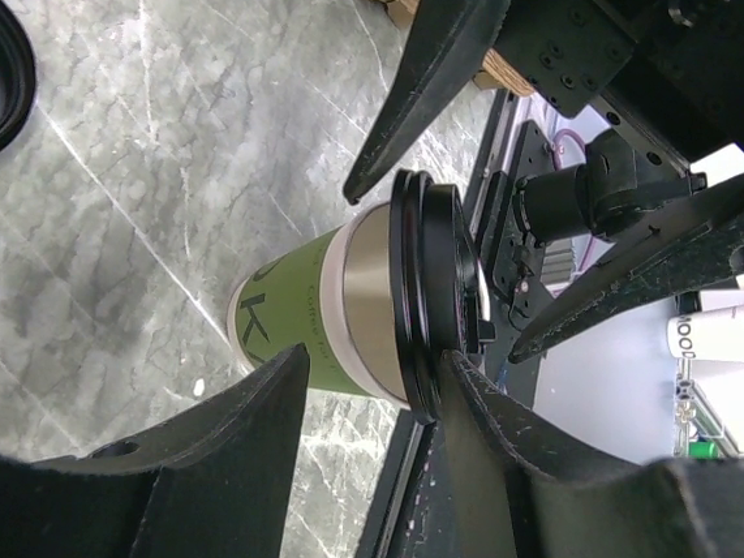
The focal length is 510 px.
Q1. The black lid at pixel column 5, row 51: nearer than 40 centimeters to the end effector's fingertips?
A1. yes

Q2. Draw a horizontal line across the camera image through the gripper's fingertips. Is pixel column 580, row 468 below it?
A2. yes

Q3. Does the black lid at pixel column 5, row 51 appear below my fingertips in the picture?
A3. no

